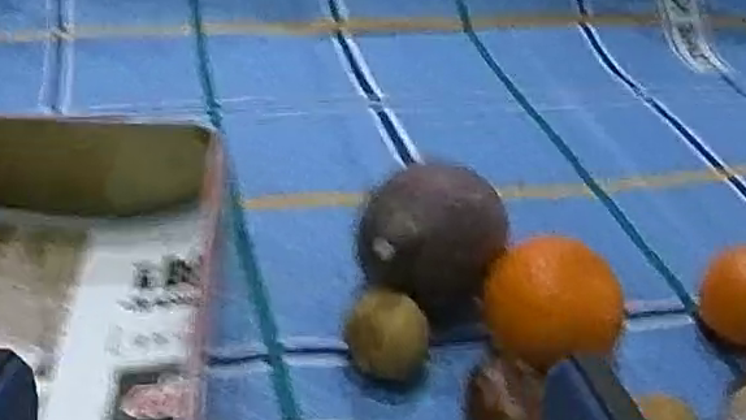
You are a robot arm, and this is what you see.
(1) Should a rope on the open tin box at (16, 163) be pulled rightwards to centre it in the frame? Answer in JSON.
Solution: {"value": "yes"}
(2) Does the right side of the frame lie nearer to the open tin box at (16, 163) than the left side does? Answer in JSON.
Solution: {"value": "no"}
